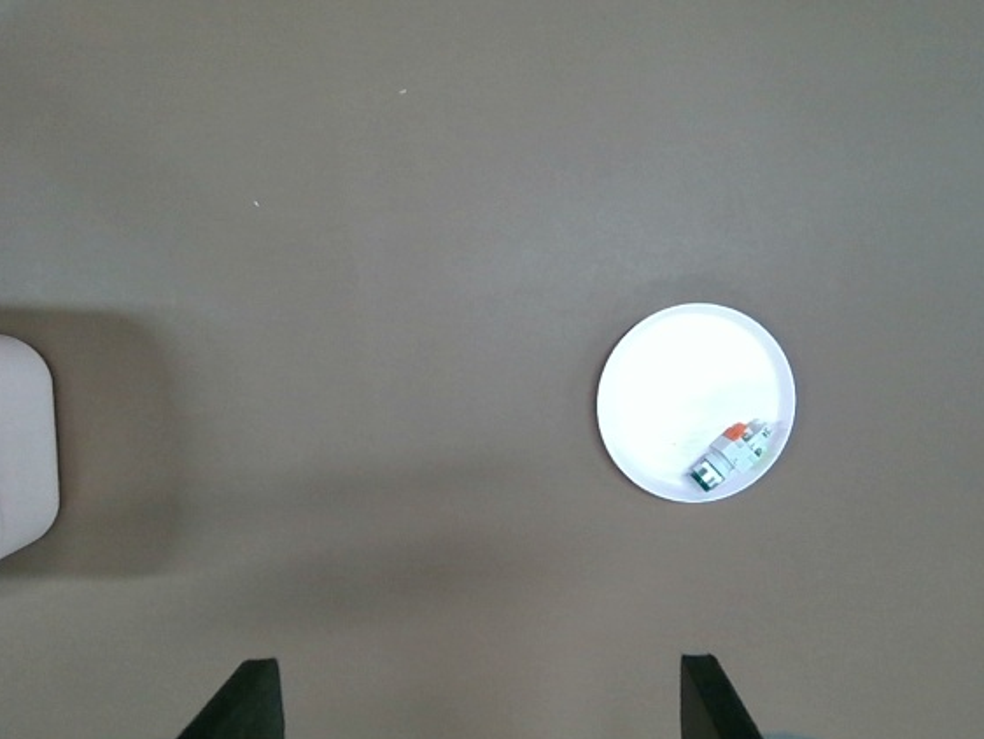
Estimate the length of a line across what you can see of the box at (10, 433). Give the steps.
Physical size: about 18.7 cm
Edge pixels: (10, 337), (10, 554)
Size in the image = 554 - 337 = 217 px
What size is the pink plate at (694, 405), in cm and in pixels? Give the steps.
Physical size: about 18.7 cm
Edge pixels: (596, 403), (795, 403)
Size in the image = 795 - 596 = 199 px
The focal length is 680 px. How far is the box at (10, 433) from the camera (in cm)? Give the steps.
Distance from the camera = focal length * physical size / size in the image = 680 * 18.7 / 217 = 58.6 cm
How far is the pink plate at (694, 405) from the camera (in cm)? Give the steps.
Distance from the camera = focal length * physical size / size in the image = 680 * 18.7 / 199 = 63.9 cm
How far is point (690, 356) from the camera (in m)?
0.631
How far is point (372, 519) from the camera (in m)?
0.645
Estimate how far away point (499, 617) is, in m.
0.658
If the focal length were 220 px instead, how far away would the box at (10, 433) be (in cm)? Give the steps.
Distance from the camera = focal length * physical size / size in the image = 220 * 18.7 / 217 = 19.0 cm
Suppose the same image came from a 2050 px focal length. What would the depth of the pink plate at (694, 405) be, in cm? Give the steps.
Distance from the camera = focal length * physical size / size in the image = 2050 * 18.7 / 199 = 192.6 cm
